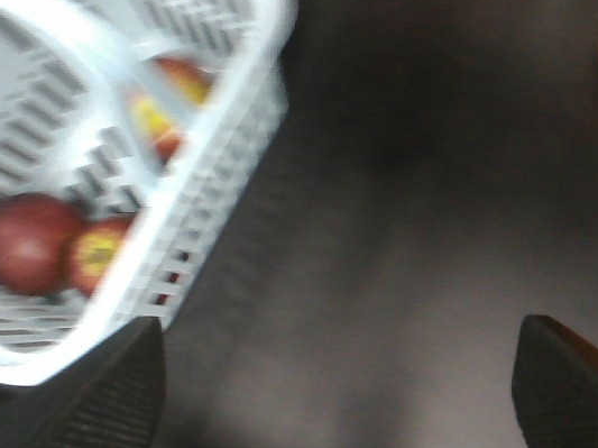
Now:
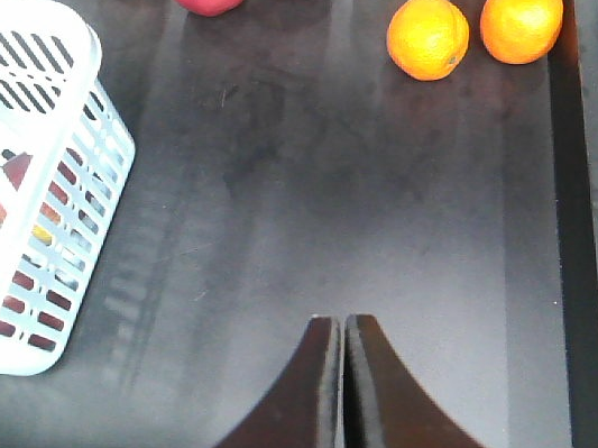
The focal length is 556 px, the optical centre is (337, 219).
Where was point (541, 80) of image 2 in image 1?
out of view
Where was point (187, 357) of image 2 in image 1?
[297, 362]
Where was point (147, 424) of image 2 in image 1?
[244, 423]
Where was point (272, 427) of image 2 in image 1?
on the gripper
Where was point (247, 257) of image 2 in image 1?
[380, 266]
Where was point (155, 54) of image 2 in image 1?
out of view
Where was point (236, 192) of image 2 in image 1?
[381, 185]
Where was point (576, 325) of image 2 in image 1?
out of view
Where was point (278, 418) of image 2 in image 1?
on the gripper
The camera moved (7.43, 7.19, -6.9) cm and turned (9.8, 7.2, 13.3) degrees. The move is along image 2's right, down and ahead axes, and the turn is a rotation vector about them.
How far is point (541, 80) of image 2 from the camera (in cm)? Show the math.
Match in image 1: out of view, so can't triangulate
Estimated depth ≈ 53.8 cm
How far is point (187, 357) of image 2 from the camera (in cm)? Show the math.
Match in image 1: (297, 362)
Lens distortion: small
Corrected for the turn = (297, 362) rotated by (-9.8, -7.2, -13.3) degrees = (270, 486)
Disparity in y = 486 - 357 = 129 px
Pixels from centre = 486 - 219 = 267 px
Depth = (focal length · move down - pixels from centre · move ahead) / disparity = (556 · 7.19 - 267 · (-6.9)) / 129 = (3997.64 - (-1842.3)) / 129 = 5839.94 / 129 = 45.3 cm
